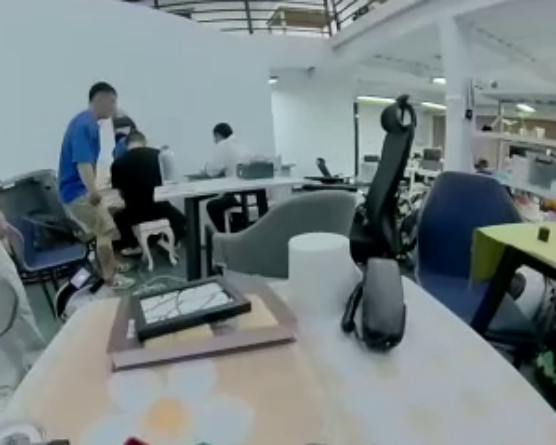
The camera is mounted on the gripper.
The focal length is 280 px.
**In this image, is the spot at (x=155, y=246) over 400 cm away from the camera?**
no

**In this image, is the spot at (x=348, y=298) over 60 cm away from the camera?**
no

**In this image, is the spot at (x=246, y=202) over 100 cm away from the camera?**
yes

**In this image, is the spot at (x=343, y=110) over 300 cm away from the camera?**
yes

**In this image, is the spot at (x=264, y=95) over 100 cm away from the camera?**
yes

